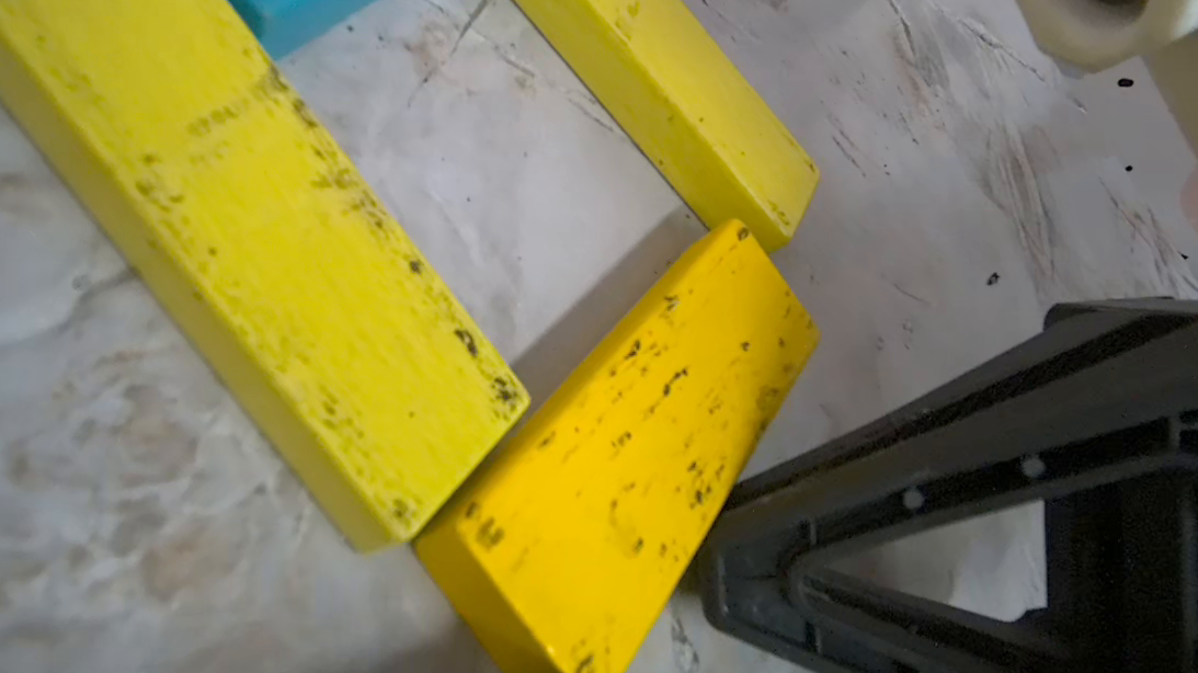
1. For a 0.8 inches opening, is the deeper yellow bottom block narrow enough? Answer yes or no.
No
